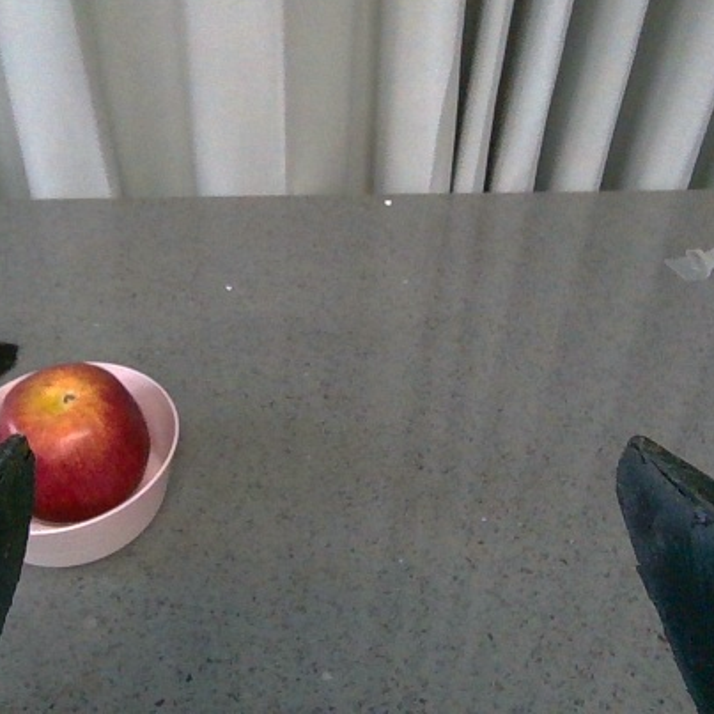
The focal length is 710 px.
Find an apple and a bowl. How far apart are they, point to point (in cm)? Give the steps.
Apple: pixel (80, 420), depth ≈ 34.6 cm
Bowl: pixel (87, 541), depth ≈ 34.1 cm
Offset in the image plane ≈ 5.8 cm
Depth offset = 34.6 − 34.1 = 0.5 cm
Total distance = √(offset in the image plane² + depth offset²) = √(5.8² + 0.5²) = 5.8 cm
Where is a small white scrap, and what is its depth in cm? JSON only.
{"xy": [698, 263], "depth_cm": 60.5}
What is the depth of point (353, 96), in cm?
67.6
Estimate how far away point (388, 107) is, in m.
0.665
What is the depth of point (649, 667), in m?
0.306
